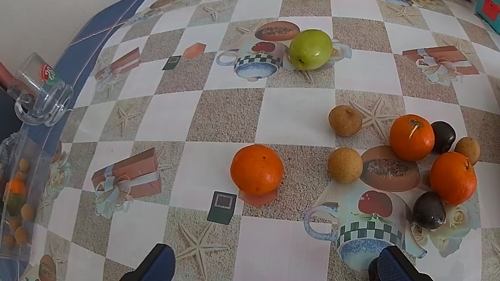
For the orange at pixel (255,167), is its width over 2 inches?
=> no
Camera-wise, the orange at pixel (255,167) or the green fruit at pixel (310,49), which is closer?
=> the orange
